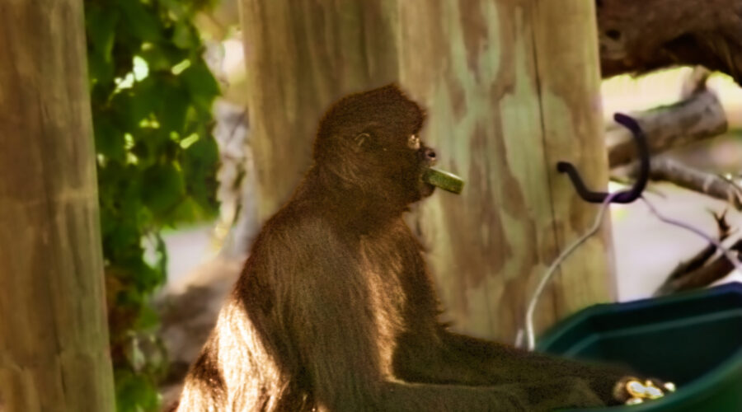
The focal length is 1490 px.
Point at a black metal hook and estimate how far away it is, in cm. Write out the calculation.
Location: (640, 178)
Edge pixels: (582, 198), (645, 142)
Size in the image = sqrt((645 - 582)**2 + (198 - 142)**2) = 84 px
Physical size ~ 8.7 cm
Distance = focal length * physical size / size in the image = 1490 * 8.7 / 84 = 154.3 cm
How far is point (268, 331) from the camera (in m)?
1.258
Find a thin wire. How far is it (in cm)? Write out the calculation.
Location: (556, 264)
Edge pixels: (527, 342), (614, 192)
Size in the image = sqrt((614 - 527)**2 + (342 - 192)**2) = 173 px
Physical size ~ 17.6 cm
Distance = focal length * physical size / size in the image = 1490 * 17.6 / 173 = 151.6 cm
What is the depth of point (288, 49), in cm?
138.0
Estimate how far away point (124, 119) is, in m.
1.897
